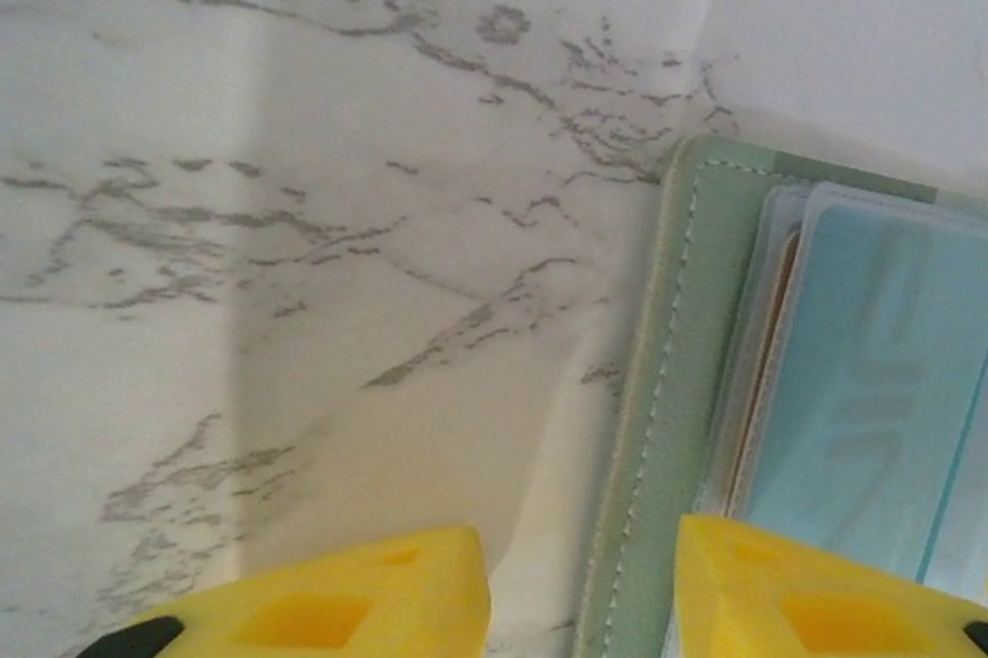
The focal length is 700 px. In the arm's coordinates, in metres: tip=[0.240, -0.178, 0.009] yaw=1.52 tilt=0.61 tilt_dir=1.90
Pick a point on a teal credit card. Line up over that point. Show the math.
Teal credit card: pixel (887, 391)
Spot straight below the gripper: (561, 540)
Gap right in the image ≈ 0.053 m
Gap up in the image ≈ 0.015 m
Image right, in the arm's axes = (cos(yaw), sin(yaw)) = (cos(1.52), sin(1.52)) = (0.051, 0.999)
Image up, in the arm's axes = (-sin(yaw), cos(yaw)) = (-0.999, 0.051)
Move = gap right × image right + gap up × image up = 0.053 × (0.051, 0.999) + 0.015 × (-0.999, 0.051) = (-0.012, 0.054) m
Goal = tip + move = (0.240, -0.178) + (-0.012, 0.054) = (0.228, -0.124) m
Distance to move = √((-0.012)² + 0.054²) = 0.055 m
Lined up before the move (within 0.02 m)? 0.055 ≥ 0.02, so no
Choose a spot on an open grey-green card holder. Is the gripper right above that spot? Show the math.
Open grey-green card holder: pixel (683, 373)
Spot straight below the gripper: (561, 540)
Gap right in the image ≈ 0.017 m
Gap up in the image ≈ 0.023 m
Image right, in the arm's axes = (cos(yaw), sin(yaw)) = (cos(1.52), sin(1.52)) = (0.051, 0.999)
Image up, in the arm's axes = (-sin(yaw), cos(yaw)) = (-0.999, 0.051)
Move = gap right × image right + gap up × image up = 0.017 × (0.051, 0.999) + 0.023 × (-0.999, 0.051) = (-0.022, 0.018) m
Goal = tip + move = (0.240, -0.178) + (-0.022, 0.018) = (0.218, -0.160) m
Distance to move = √((-0.022)² + 0.018²) = 0.028 m
Lined up (within 0.02 m)? 0.028 ≥ 0.02, so no
